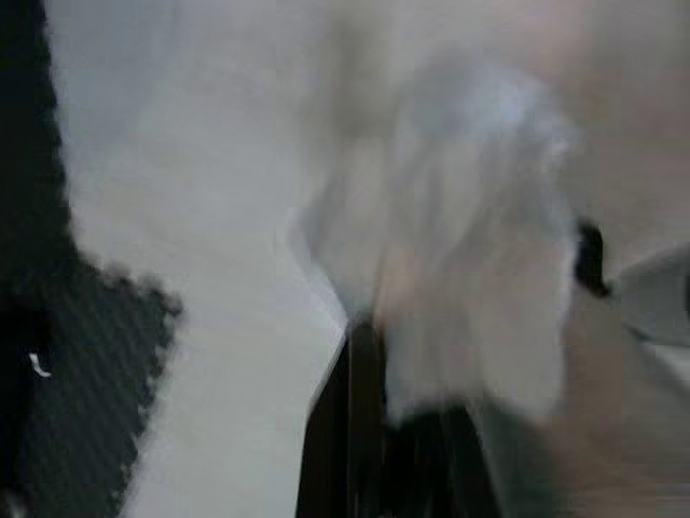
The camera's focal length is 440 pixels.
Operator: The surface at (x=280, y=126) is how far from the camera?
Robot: approximately 68.0 cm
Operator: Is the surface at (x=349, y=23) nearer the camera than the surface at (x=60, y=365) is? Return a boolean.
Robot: true
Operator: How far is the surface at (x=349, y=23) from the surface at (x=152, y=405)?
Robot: approximately 73.8 cm
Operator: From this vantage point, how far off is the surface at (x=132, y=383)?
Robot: approximately 80.2 cm
